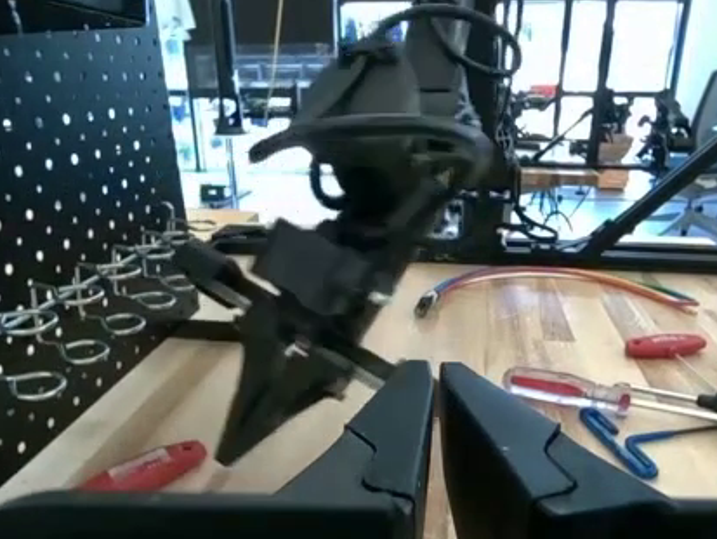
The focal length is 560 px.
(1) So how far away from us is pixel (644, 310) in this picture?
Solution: Around 24.4 in.
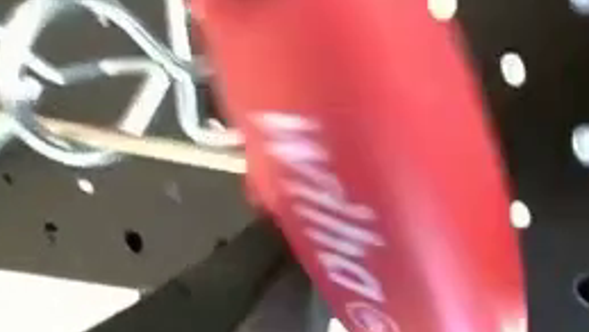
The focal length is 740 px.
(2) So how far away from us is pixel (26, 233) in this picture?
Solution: Around 8.1 in.
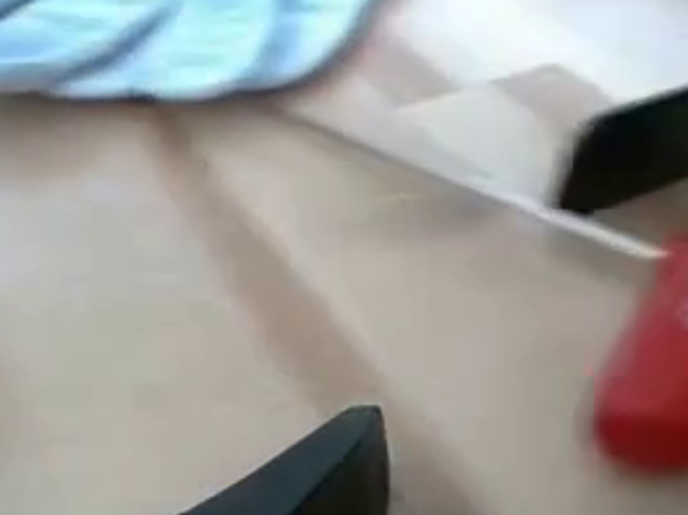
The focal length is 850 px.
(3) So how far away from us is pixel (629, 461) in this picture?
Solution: Around 4.6 in.
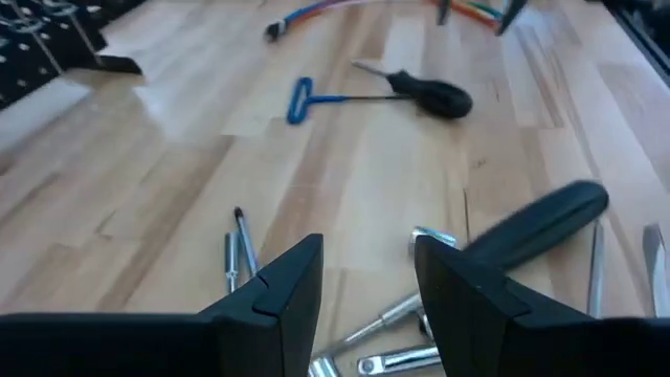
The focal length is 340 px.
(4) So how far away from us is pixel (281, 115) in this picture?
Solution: Around 13.0 in.
